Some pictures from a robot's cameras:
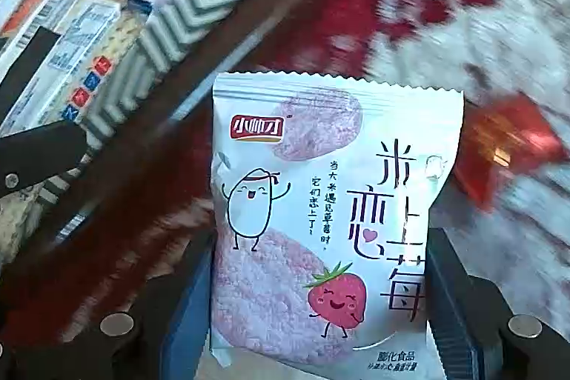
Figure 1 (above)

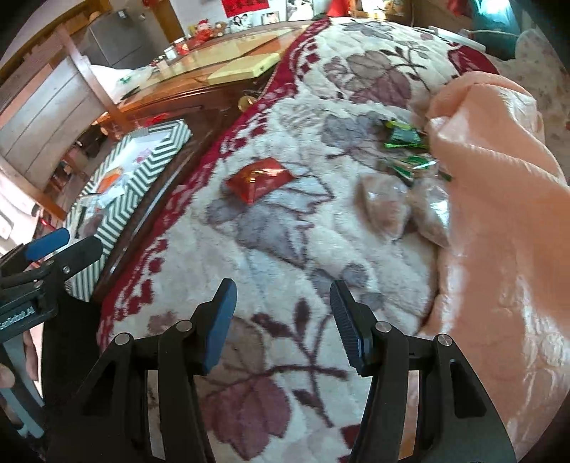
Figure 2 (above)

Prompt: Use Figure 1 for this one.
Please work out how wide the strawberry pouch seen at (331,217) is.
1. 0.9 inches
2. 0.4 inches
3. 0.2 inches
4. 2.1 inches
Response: 4

